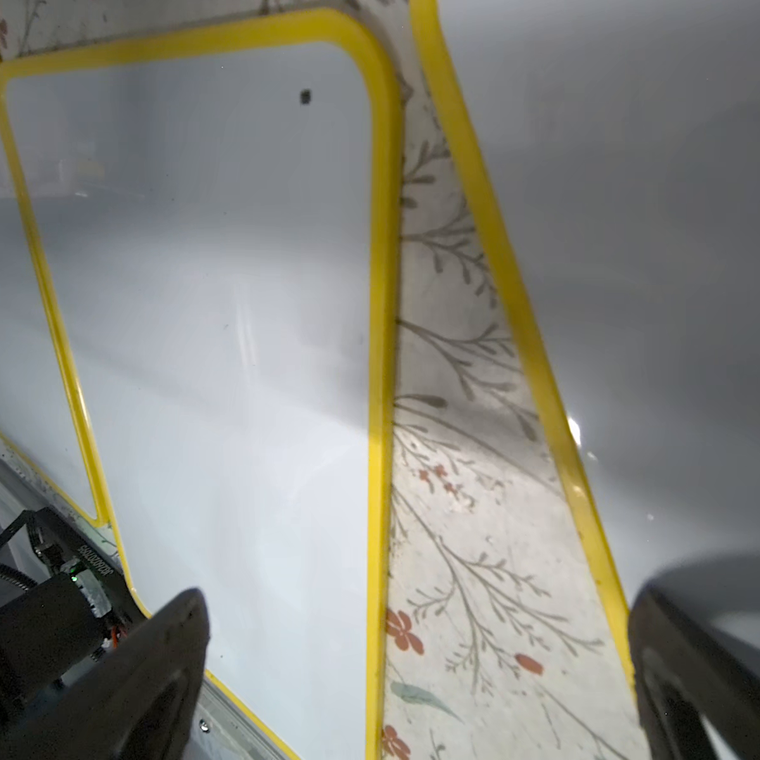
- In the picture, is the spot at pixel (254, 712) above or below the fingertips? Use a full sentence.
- The spot at pixel (254, 712) appears below the fingertips in the picture.
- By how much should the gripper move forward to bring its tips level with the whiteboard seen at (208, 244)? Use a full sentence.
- Measured along the approach axis, the fingertips are short of the whiteboard seen at (208, 244) by 0.083 m.
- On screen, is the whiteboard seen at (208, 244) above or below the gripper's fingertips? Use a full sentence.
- In the picture, the whiteboard seen at (208, 244) is above the gripper's fingertips.
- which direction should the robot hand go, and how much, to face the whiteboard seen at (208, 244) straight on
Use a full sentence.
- Depth aside, aligning with the whiteboard seen at (208, 244) needs a move of 0.073 m to the left and 0.060 m up.
